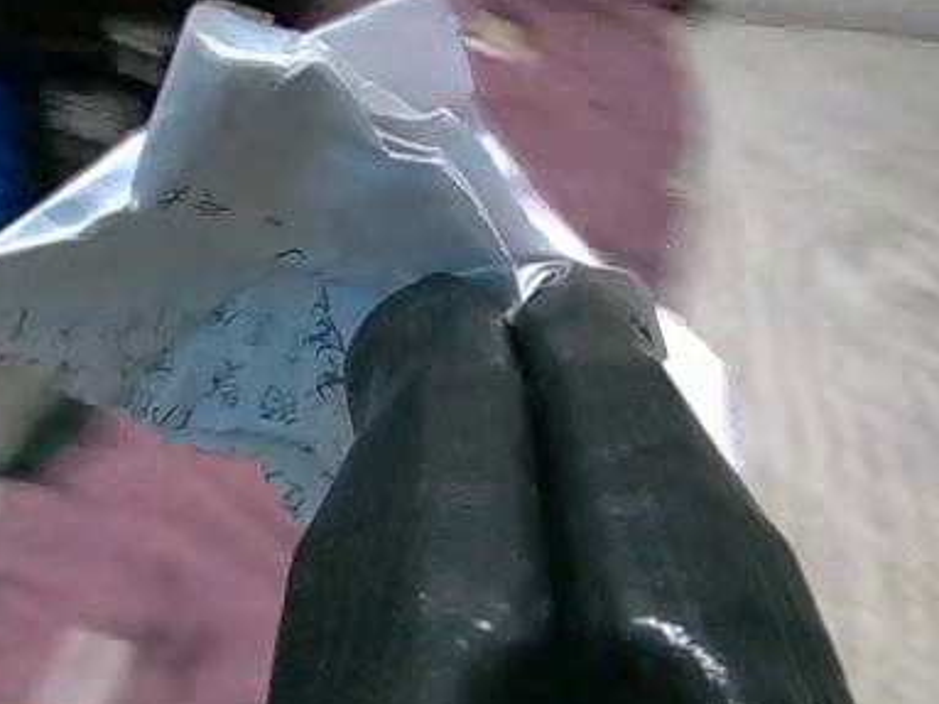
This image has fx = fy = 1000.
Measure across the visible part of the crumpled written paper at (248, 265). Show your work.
Actual size ≈ 5.6 cm
Endpoints: (94, 403), (470, 68)
Size in pixels = √((470 - 94)² + (403 - 68)²) = 504 px
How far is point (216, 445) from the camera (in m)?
0.119
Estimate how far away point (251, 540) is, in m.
0.520
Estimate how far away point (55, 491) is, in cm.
55.1
